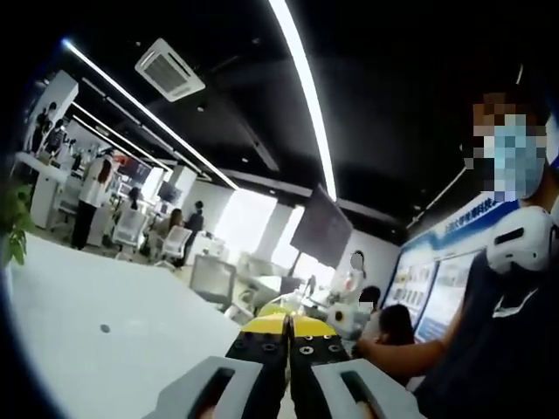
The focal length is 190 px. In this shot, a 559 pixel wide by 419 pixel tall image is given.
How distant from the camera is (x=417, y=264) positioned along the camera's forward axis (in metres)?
2.552

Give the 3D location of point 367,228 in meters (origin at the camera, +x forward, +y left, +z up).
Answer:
(4.353, -1.962, -0.006)

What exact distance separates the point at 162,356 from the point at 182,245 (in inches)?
114.25

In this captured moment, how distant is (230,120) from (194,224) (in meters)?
2.062

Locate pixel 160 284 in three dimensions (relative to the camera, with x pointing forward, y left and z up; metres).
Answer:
(0.832, 0.731, -0.319)

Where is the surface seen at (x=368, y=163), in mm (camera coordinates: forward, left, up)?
(2586, -1240, 1008)

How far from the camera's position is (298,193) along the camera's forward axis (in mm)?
4443

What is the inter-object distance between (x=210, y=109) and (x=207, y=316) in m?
3.193

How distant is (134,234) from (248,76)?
2598 millimetres

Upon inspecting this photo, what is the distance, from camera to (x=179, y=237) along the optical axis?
107.68 inches

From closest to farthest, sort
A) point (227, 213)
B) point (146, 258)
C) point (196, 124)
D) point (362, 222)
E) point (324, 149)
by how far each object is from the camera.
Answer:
point (324, 149), point (146, 258), point (196, 124), point (362, 222), point (227, 213)

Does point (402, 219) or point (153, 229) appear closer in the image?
point (153, 229)

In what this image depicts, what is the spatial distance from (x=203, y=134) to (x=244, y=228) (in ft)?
9.527

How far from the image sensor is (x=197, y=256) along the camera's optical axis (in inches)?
54.58

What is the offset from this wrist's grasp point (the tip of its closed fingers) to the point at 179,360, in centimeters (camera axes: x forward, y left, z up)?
(27.0, 34.4, -37.1)

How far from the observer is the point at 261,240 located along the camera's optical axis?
202.65 inches

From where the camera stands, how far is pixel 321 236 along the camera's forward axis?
41.93 inches

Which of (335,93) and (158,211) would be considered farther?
(158,211)

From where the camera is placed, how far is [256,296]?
7.553 ft

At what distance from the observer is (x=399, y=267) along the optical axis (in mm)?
3520

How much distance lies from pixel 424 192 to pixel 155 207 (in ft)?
16.065

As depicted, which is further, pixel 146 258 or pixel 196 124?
pixel 196 124

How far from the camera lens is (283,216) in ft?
17.157

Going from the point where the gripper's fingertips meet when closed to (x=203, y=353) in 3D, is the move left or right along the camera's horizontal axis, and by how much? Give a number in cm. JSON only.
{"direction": "left", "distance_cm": 30.7}

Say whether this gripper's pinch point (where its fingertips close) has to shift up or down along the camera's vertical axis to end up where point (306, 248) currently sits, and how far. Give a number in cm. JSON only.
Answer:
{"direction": "down", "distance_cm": 5.8}

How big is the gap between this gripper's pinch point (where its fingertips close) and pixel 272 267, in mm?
4254

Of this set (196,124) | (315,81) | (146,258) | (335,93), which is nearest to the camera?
(315,81)
